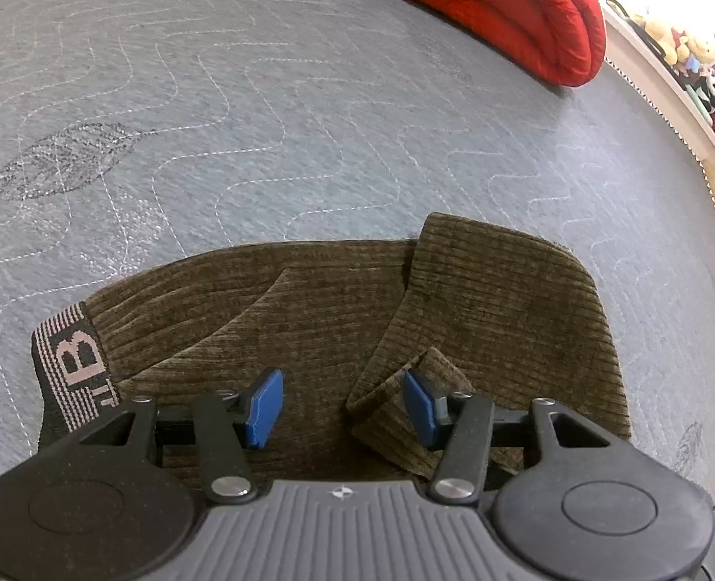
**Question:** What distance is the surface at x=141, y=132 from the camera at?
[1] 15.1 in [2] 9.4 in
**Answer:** [2]

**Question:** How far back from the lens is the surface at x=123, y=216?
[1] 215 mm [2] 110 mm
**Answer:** [1]

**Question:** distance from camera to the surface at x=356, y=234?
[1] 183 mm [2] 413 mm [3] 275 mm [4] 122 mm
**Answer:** [3]

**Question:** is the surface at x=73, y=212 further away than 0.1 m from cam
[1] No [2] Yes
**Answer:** [2]

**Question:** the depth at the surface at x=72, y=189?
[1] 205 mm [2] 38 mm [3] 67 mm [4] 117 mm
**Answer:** [1]

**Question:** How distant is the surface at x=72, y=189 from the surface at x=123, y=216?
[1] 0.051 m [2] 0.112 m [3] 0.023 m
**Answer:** [1]

